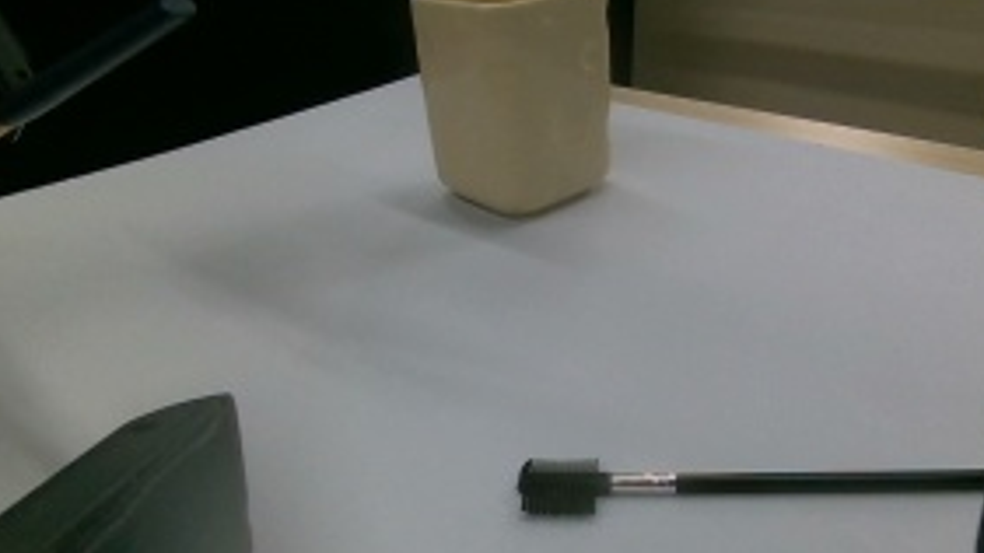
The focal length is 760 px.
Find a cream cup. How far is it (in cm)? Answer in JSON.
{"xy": [513, 89], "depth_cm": 37.2}
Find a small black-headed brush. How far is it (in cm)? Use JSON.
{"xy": [747, 477], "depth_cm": 23.5}
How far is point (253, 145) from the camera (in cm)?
57.0
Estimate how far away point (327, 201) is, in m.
0.460
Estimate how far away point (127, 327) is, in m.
0.352
